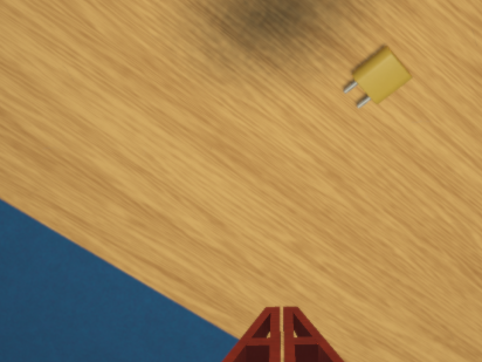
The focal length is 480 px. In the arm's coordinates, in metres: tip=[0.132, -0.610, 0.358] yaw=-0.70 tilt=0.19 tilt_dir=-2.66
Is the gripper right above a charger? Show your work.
Charger: at (379, 76)
Spot straight below the gripper: (304, 28)
Offset right in the picture ≈ 0.066 m
Offset up in the picture ≈ -0.036 m
Picture right, in the arm's axes = (cos(yaw), sin(yaw)) = (cos(-0.70), sin(-0.70)) = (0.765, -0.644)
Picture up, in the arm's axes = (-sin(yaw), cos(yaw)) = (0.644, 0.765)
Move = offset right * picture right + offset up * picture up = 0.066 * (0.765, -0.644) + (-0.036) * (0.644, 0.765) = (0.027, -0.070) m
Goal = tip + move = (0.132, -0.610) + (0.027, -0.070) = (0.159, -0.680) m
Length of the move = sqrt(0.027^2 + (-0.070)^2) = 0.075 m
Lined up (within 0.02 m)? 0.075 >= 0.02, so no
